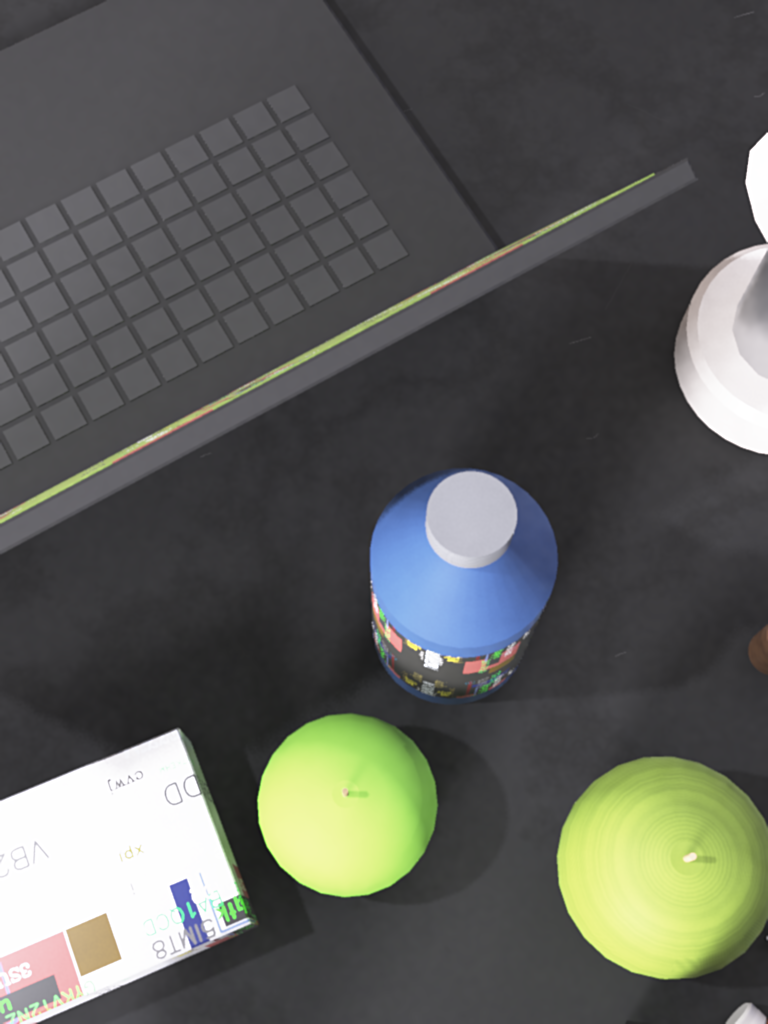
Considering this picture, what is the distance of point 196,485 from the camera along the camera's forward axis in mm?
619

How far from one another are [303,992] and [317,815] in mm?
91

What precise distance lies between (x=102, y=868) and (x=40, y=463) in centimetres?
18.7

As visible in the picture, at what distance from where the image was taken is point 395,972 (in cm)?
55.2

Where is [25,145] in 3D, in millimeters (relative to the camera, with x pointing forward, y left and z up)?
(663, 177, 181)

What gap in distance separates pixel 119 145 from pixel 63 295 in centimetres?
8.5

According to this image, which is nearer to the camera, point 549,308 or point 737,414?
point 737,414

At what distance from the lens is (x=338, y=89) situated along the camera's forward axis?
2.208 ft

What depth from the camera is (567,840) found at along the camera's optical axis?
52.1 cm

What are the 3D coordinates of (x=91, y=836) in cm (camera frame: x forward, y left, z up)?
(53.2, 11.6, -12.8)

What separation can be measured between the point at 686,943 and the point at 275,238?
1.198 feet

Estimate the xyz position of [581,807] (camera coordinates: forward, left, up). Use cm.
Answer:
(52.2, -7.7, -11.5)

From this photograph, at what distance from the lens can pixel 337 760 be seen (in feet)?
1.691

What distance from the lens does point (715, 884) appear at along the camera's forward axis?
19.27 inches

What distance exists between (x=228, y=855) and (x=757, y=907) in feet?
0.676

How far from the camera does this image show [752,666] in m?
0.592

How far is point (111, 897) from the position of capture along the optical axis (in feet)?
1.720

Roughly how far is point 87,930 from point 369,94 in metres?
0.414

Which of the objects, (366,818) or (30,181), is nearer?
(366,818)

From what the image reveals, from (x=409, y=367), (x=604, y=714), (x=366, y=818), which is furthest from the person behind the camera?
(x=409, y=367)

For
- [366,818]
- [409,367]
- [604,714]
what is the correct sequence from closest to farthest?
[366,818], [604,714], [409,367]

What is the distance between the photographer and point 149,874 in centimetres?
52.7
